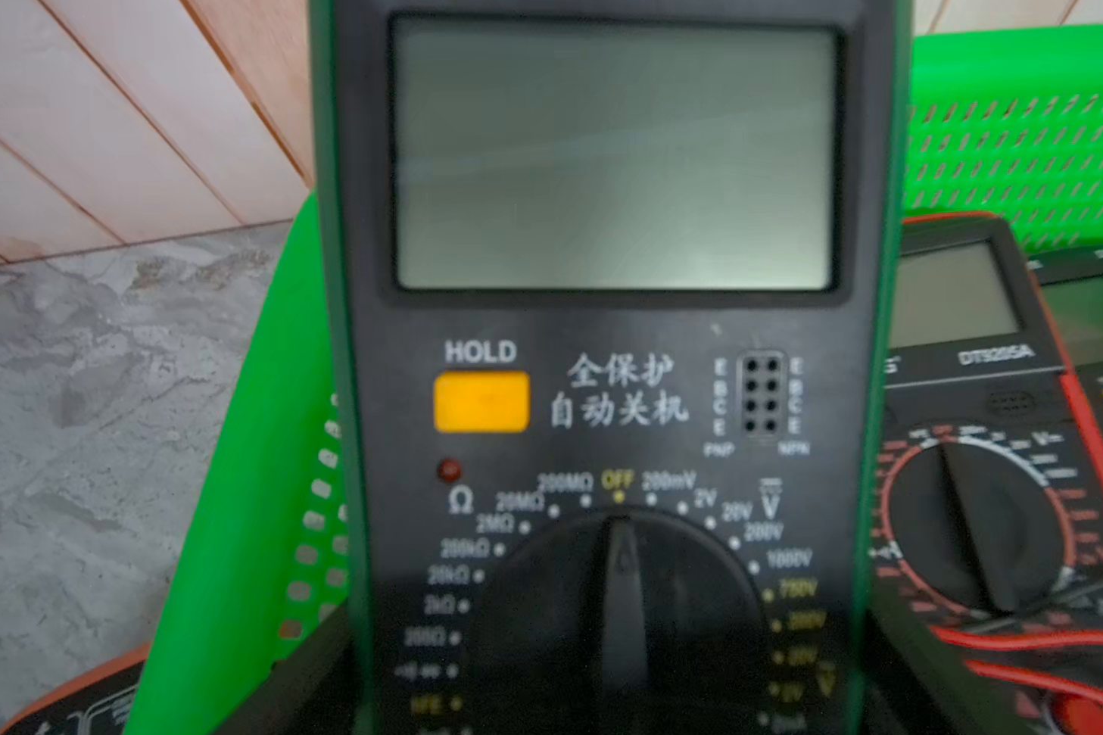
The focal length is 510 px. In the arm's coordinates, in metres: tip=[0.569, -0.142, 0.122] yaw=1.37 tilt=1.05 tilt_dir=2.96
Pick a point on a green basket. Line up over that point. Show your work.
Green basket: pixel (1081, 55)
Spot straight below the gripper: (614, 594)
Gap right in the picture: about 0.160 m
Gap up in the picture: about 0.151 m
Picture right, in the arm's axes = (cos(yaw), sin(yaw)) = (cos(1.37), sin(1.37)) = (0.199, 0.980)
Picture up, in the arm's axes = (-sin(yaw), cos(yaw)) = (-0.980, 0.199)
Move = gap right * picture right + gap up * picture up = 0.160 * (0.199, 0.980) + 0.151 * (-0.980, 0.199) = (-0.116, 0.187) m
New position = tip + move = (0.569, -0.142) + (-0.116, 0.187) = (0.453, 0.045) m
Distance to move = sqrt((-0.116)^2 + 0.187^2) = 0.220 m
Lined up before the move (within 0.02 m)? 0.220 >= 0.02, so no
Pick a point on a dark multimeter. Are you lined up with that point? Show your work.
Dark multimeter: pixel (611, 314)
Spot straight below the gripper: (614, 594)
Gap right in the picture: about 0.002 m
Gap up in the picture: about 0.027 m
Picture right, in the arm's axes = (cos(yaw), sin(yaw)) = (cos(1.37), sin(1.37)) = (0.199, 0.980)
Picture up, in the arm's axes = (-sin(yaw), cos(yaw)) = (-0.980, 0.199)
Move = gap right * picture right + gap up * picture up = 0.002 * (0.199, 0.980) + 0.027 * (-0.980, 0.199) = (-0.026, 0.007) m
New position = tip + move = (0.569, -0.142) + (-0.026, 0.007) = (0.543, -0.135) m
Distance to move = sqrt((-0.026)^2 + 0.007^2) = 0.027 m
Lined up (within 0.02 m)? 0.027 >= 0.02, so no
